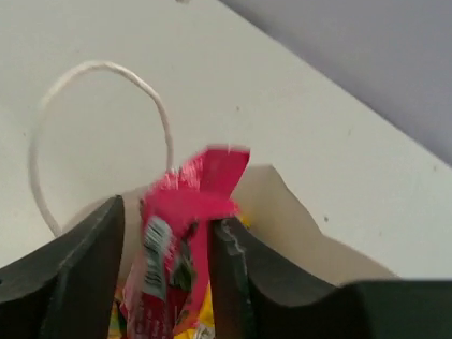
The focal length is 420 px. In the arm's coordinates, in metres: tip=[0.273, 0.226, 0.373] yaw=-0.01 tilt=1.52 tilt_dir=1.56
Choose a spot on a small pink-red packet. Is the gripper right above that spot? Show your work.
Small pink-red packet: at (166, 283)
Going straight down, the gripper lands at: (165, 208)
Gap right in the image ≈ 0.002 m
Gap up in the image ≈ -0.023 m
Image right, in the arm's axes = (cos(yaw), sin(yaw)) = (cos(-0.01), sin(-0.01)) = (1.000, -0.010)
Image up, in the arm's axes = (-sin(yaw), cos(yaw)) = (0.010, 1.000)
Move = gap right × image right + gap up × image up = 0.002 × (1.000, -0.010) + (-0.023) × (0.010, 1.000) = (0.002, -0.023) m
New position = tip + move = (0.273, 0.226) + (0.002, -0.023) = (0.275, 0.203) m
Length of the move = √(0.002² + (-0.023)²) = 0.023 m
Lined up (within 0.02 m)? 0.023 ≥ 0.02, so no
